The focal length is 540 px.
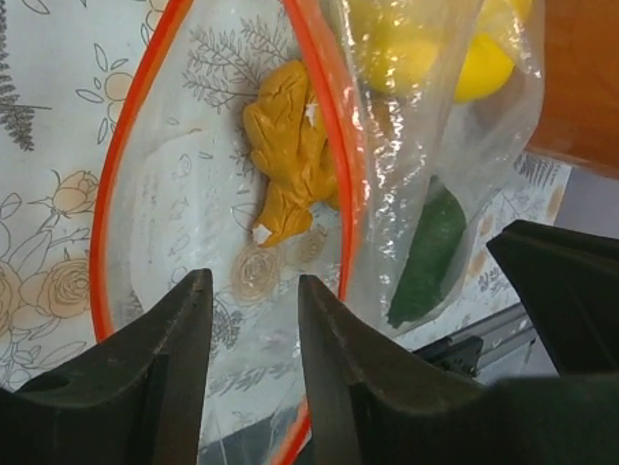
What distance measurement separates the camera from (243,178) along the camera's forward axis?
0.853ft

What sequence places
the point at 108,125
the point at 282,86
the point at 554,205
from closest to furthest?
the point at 108,125
the point at 282,86
the point at 554,205

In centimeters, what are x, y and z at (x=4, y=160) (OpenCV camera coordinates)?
(-10.4, -2.5, 17.3)

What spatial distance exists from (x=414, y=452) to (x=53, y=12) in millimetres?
179

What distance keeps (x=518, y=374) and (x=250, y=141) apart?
64.1 centimetres

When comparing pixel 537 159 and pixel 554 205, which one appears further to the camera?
pixel 554 205

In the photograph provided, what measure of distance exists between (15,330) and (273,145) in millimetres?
133

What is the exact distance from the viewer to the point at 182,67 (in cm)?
21.4

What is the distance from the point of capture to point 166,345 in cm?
9.0

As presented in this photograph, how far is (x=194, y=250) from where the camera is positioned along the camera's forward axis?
0.824ft

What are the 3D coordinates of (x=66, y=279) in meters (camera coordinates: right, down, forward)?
(-0.097, 0.019, 0.206)

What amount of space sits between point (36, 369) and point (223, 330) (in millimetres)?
101

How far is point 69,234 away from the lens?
200 millimetres

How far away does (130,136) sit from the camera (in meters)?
0.20

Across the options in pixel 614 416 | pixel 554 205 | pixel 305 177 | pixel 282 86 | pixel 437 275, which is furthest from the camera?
pixel 554 205

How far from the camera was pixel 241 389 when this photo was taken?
314 millimetres

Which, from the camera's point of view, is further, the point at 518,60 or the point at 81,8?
the point at 518,60

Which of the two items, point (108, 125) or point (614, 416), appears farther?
point (108, 125)

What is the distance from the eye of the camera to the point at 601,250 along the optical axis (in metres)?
0.27

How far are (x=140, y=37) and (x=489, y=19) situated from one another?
15.5 cm

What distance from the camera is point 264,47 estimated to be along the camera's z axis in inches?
9.54

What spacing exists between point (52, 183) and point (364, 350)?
14.6cm

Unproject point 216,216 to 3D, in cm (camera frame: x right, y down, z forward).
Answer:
(-4.5, -0.8, 25.5)
